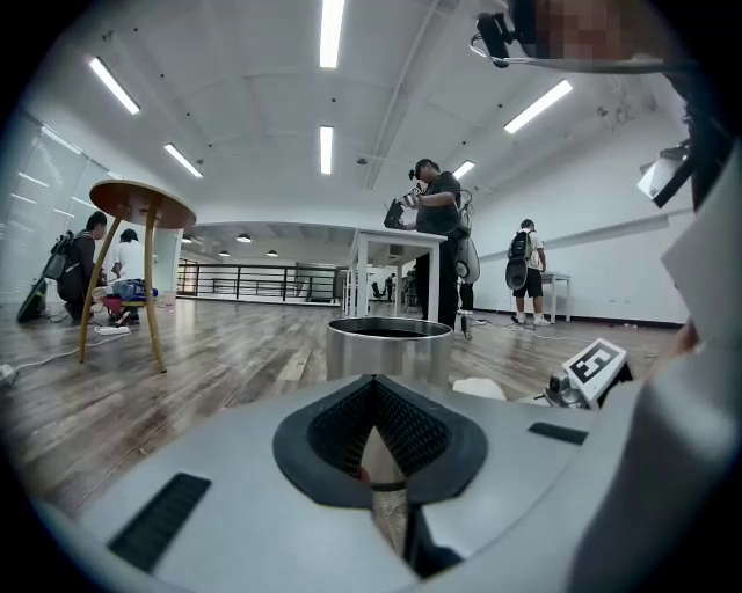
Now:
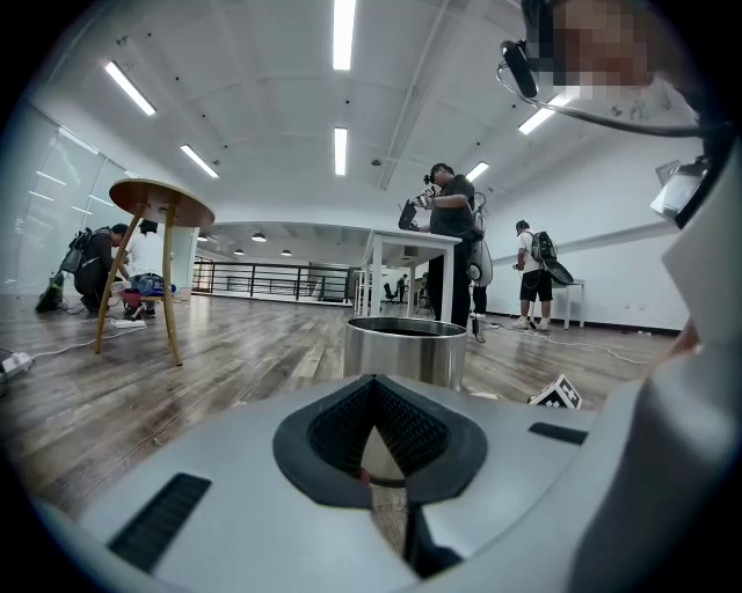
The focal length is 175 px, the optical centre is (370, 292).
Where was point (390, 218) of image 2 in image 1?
[376, 217]
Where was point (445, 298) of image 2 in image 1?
[432, 296]
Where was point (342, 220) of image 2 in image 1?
[328, 219]
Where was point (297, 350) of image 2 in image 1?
[283, 352]
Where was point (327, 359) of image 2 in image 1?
[314, 361]
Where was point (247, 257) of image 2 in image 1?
[232, 259]
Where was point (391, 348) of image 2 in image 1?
[373, 349]
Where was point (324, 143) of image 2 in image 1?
[309, 141]
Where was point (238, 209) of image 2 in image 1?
[221, 209]
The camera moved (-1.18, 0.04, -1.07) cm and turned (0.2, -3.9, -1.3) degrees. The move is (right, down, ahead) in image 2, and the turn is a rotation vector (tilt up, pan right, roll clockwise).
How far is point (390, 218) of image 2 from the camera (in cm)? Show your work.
Match in image 1: (376, 217)
Lens distortion: small
With the camera's turn undone = (376, 217) rotated by (-0.2, 3.9, 1.3) degrees = (390, 218)
Disparity in x = 390 - 390 = 0 px, too small to triangulate
Estimated depth ~ 458.0 cm
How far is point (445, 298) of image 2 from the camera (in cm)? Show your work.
Match in image 1: (432, 296)
Lens distortion: small
With the camera's turn undone = (432, 296) rotated by (-0.2, 3.9, 1.3) degrees = (446, 298)
Disparity in x = 446 - 445 = 1 px, too small to triangulate
Estimated depth ~ 113.4 cm
